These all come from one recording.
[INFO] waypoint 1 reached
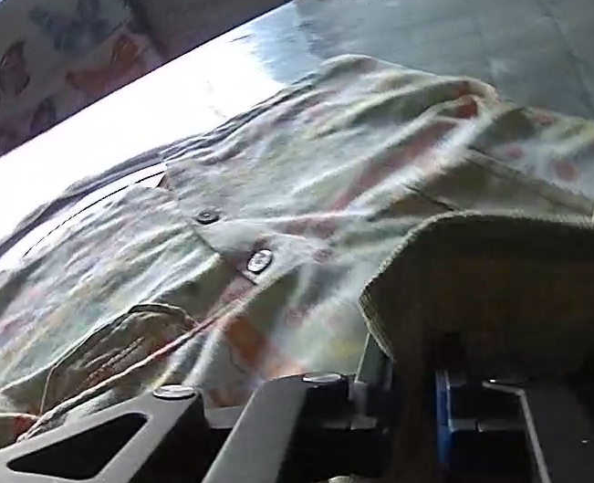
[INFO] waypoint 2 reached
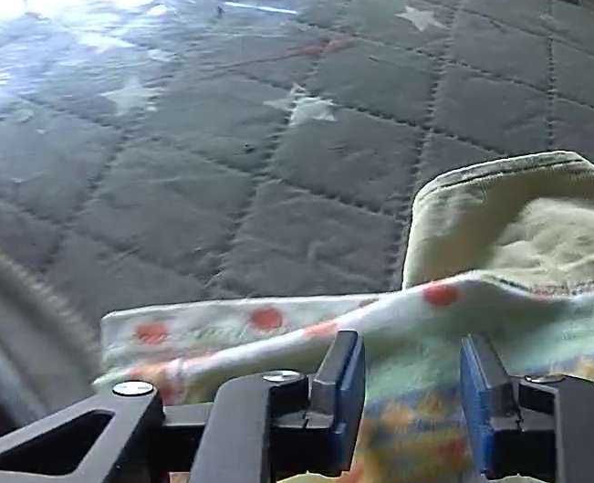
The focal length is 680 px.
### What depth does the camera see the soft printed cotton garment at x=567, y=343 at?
0.191 m

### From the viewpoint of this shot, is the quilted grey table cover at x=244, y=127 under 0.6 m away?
Yes

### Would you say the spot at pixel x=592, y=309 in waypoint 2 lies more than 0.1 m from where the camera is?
Yes

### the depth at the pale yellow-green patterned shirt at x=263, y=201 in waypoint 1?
0.362 m

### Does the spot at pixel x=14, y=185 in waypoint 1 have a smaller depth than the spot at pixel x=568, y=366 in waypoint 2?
No

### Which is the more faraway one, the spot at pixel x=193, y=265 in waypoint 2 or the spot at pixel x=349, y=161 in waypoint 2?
The spot at pixel x=349, y=161 in waypoint 2

